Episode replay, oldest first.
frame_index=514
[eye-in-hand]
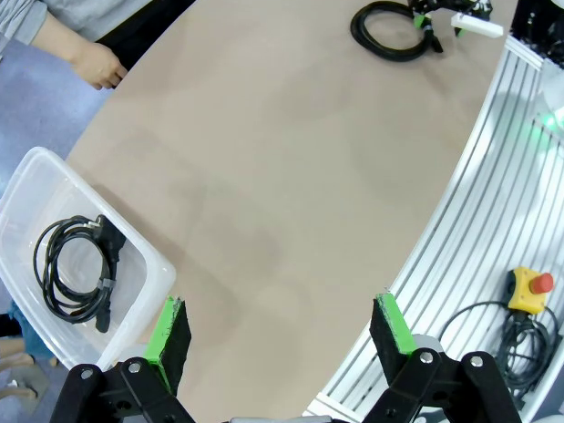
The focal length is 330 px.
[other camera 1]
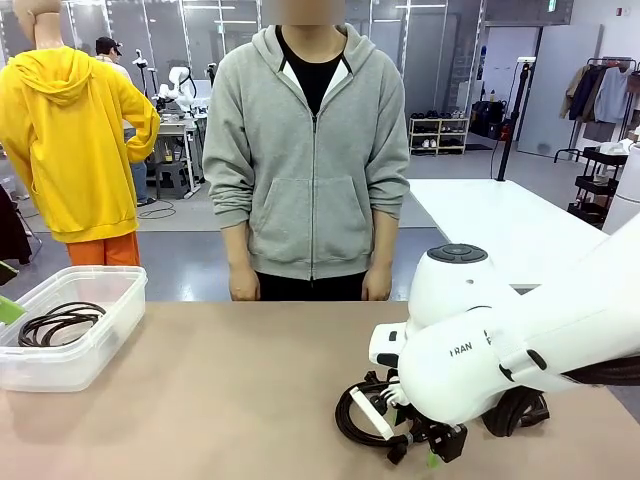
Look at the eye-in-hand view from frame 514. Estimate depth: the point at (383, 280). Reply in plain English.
Maybe 438 mm.
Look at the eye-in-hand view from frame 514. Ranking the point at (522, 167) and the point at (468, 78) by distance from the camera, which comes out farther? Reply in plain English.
Probably the point at (522, 167).
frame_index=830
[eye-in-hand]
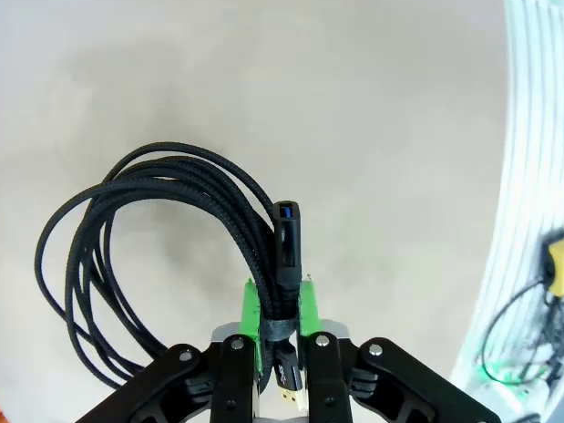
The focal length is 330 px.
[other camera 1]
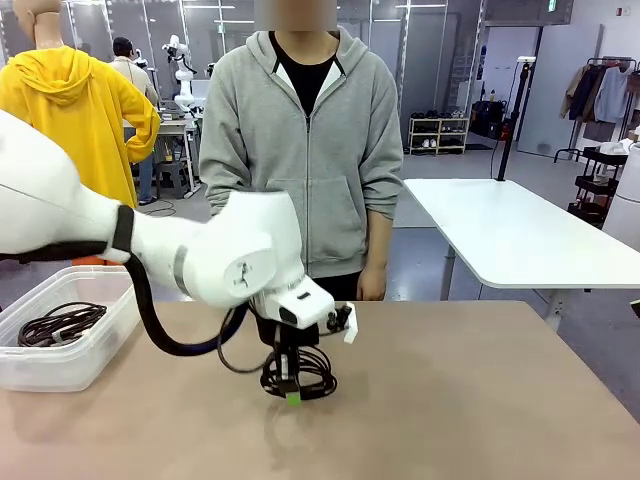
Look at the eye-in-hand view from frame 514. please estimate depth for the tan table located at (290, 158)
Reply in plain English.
The depth is 489 mm.
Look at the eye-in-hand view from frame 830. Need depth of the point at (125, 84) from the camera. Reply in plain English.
Maybe 190 mm.
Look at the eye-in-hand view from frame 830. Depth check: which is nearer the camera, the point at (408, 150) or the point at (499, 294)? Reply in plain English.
The point at (408, 150), I think.
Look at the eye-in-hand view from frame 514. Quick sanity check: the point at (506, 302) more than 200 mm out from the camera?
Yes.
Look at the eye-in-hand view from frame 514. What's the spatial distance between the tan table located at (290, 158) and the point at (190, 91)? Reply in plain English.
It's about 218 mm.
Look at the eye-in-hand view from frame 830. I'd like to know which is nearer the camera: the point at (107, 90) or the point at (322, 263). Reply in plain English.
It looks like the point at (107, 90) is nearer.
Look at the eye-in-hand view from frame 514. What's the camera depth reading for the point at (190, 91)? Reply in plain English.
534 mm or so.
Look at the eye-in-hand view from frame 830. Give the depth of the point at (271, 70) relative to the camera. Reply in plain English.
Approximately 193 mm.
